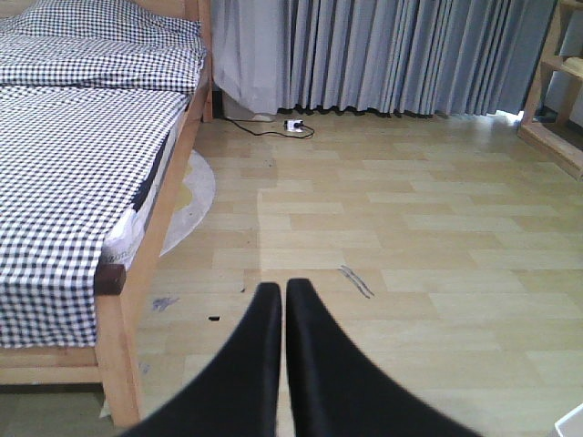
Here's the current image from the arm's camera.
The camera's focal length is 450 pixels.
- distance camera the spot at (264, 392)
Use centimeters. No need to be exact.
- 7cm.
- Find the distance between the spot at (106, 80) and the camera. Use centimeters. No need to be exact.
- 174cm.
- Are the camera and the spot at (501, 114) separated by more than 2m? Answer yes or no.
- Yes.
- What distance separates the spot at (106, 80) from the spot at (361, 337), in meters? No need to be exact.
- 1.32m.
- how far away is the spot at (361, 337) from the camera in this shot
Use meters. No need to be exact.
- 1.18m.
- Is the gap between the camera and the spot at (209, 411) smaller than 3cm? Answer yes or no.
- No.
